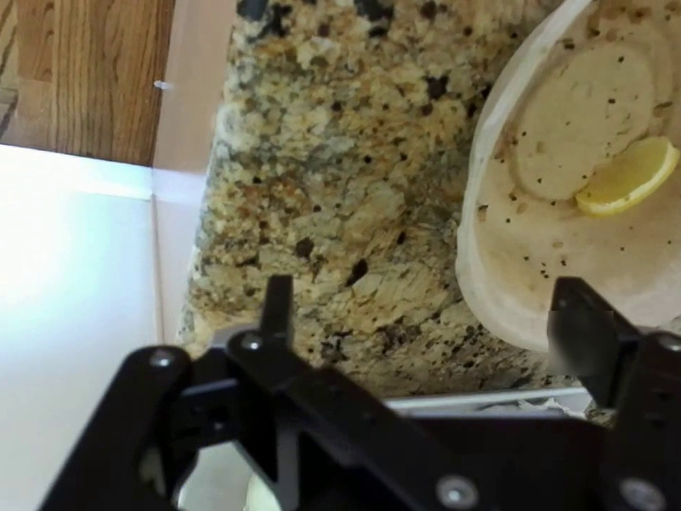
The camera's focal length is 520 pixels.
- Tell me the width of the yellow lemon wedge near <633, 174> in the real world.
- 2.8 centimetres
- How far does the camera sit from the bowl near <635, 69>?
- 26.2 centimetres
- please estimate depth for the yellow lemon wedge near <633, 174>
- 28.1 centimetres
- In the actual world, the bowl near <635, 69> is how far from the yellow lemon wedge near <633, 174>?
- 5.4 centimetres
